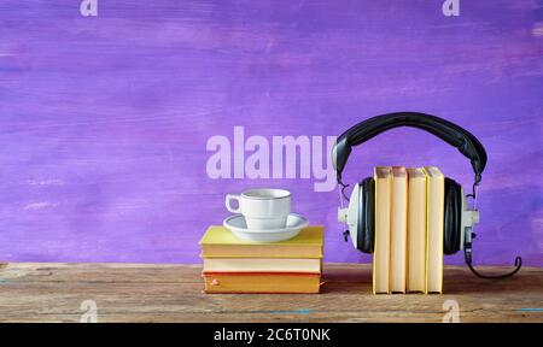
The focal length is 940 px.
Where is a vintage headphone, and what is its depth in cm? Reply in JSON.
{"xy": [453, 189], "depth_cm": 134.5}
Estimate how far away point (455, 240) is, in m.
1.35
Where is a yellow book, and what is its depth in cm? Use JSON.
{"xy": [381, 229], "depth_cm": 134.9}
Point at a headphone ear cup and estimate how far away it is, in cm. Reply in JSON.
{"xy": [453, 217], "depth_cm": 134.9}
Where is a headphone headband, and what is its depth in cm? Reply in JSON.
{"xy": [413, 122], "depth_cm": 138.2}
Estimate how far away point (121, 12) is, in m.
1.58
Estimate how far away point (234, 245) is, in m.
1.36
